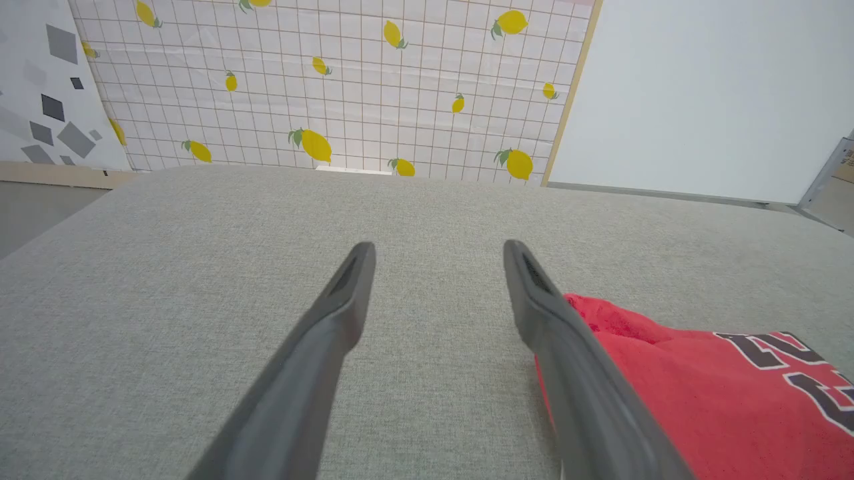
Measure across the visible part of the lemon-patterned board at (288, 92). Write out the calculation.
Physical size ≈ 126.7 cm
Opposite edges: (99, 92), (569, 92)
Size in the image = 569 − 99 = 470 px
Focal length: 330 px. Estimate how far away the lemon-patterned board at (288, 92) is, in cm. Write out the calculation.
Distance = focal length × physical size ÷ size in the image = 330 × 126.7 ÷ 470 = 89.0 cm
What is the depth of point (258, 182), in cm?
40.2
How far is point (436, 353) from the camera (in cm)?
21.1
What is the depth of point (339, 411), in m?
0.18
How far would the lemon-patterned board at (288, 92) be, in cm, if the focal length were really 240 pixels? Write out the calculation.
Distance = focal length × physical size ÷ size in the image = 240 × 126.7 ÷ 470 = 64.7 cm
